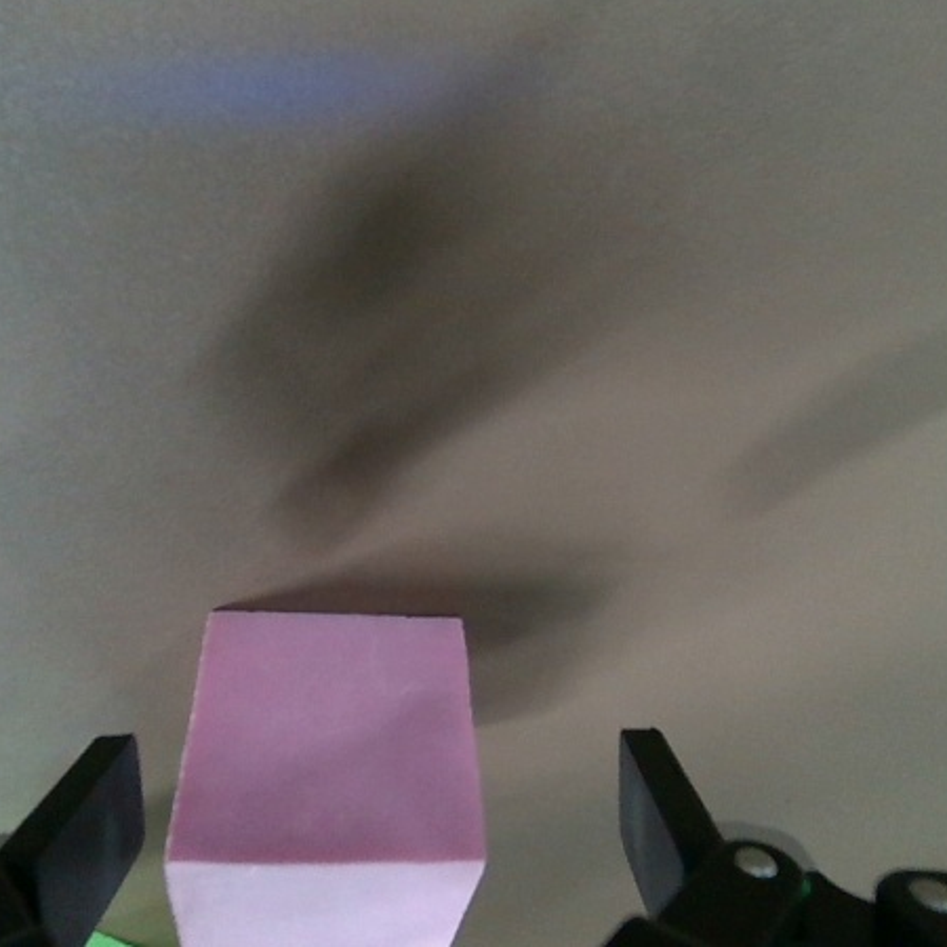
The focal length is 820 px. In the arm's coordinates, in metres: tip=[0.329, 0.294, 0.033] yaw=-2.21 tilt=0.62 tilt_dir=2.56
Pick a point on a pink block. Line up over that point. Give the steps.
Pink block: at (327, 830)
Going straight down, the gripper lands at: (380, 583)
Gap right in the image ≈ -0.011 m
Gap up in the image ≈ -0.010 m
Image right, in the arm's axes = (cos(yaw), sin(yaw)) = (cos(-2.21), sin(-2.21)) = (-0.597, -0.803)
Image up, in the arm's axes = (-sin(yaw), cos(yaw)) = (0.803, -0.597)
Move = gap right × image right + gap up × image up = -0.011 × (-0.597, -0.803) + (-0.010) × (0.803, -0.597) = (-0.001, 0.015) m
Target = tip + move = (0.329, 0.294) + (-0.001, 0.015) = (0.328, 0.309) m
Length of the move = √((-0.001)² + 0.015²) = 0.015 m
Lined up to begin with (within 0.02 m)? 0.015 < 0.02, so yes
